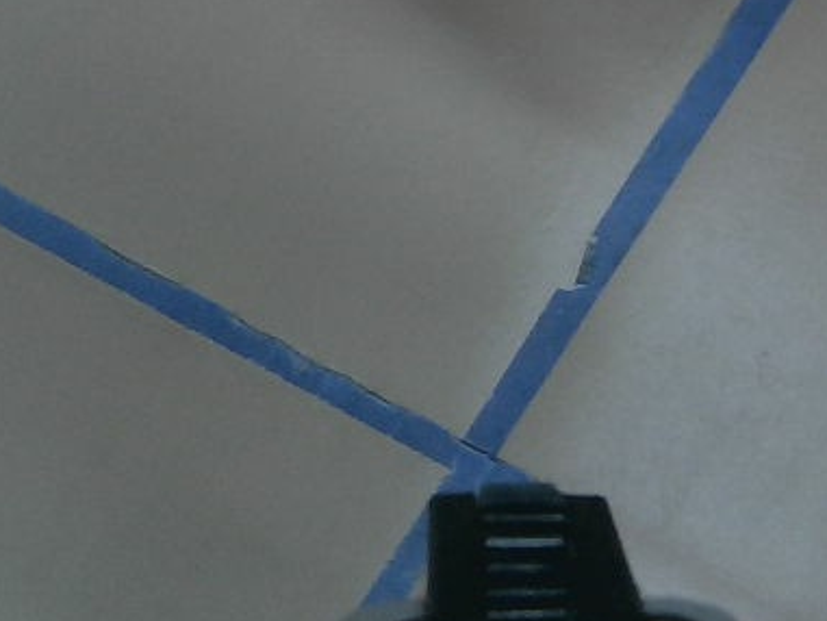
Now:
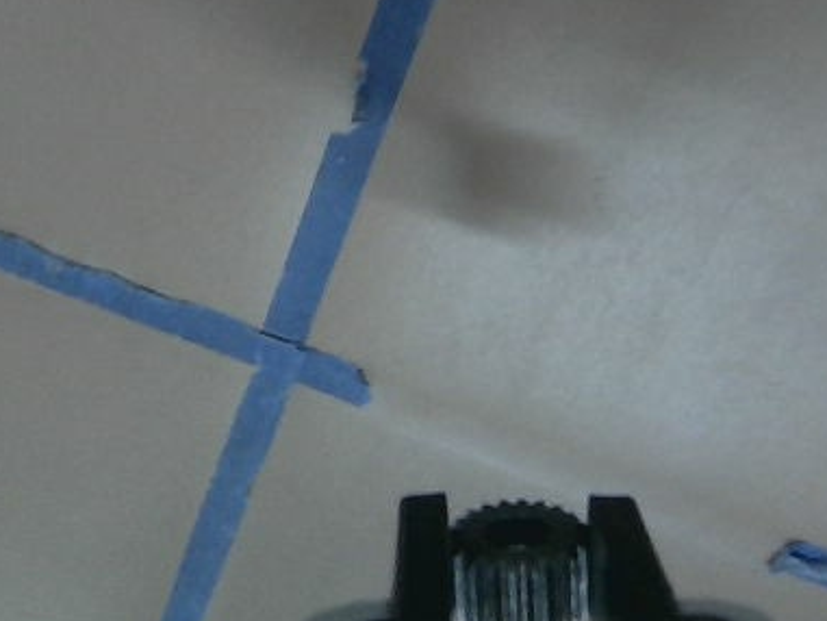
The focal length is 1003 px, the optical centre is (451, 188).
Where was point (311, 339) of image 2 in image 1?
[502, 453]
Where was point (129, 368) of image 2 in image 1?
[341, 458]
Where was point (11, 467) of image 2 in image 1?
[215, 531]
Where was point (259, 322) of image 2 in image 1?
[461, 433]
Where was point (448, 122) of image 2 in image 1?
[653, 294]
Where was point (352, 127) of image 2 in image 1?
[575, 287]
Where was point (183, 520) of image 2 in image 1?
[355, 593]
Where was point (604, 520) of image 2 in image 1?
on the gripper
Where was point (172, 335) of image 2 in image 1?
[386, 435]
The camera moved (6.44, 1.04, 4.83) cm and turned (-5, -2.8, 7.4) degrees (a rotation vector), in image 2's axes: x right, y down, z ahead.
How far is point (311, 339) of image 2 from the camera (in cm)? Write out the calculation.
Match in image 1: (502, 453)
Lens distortion: small
Corrected for the turn = (502, 453) rotated by (5, 2.8, -7.4) degrees = (577, 351)
Parallax in x = 577 - 311 = 266 px
Pixels from centre = 577 - 451 = 126 px
Depth = (focal length · move right - pixels from centre · move ahead) / parallax = (1003 · 6.44 - 126 · 4.83) / 266 = (6459.32 - 608.58) / 266 = 5850.74 / 266 = 22.0 cm
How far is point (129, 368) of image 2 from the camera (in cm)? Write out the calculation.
Match in image 1: (341, 458)
Lens distortion: small
Corrected for the turn = (341, 458) rotated by (5, 2.8, -7.4) degrees = (421, 374)
Parallax in x = 421 - 129 = 292 px
Pixels from centre = 421 - 451 = -30 px
Depth = (focal length · move right - pixels from centre · move ahead) / parallax = (1003 · 6.44 - (-30) · 4.83) / 292 = (6459.32 - (-144.9)) / 292 = 6604.22 / 292 = 22.6 cm
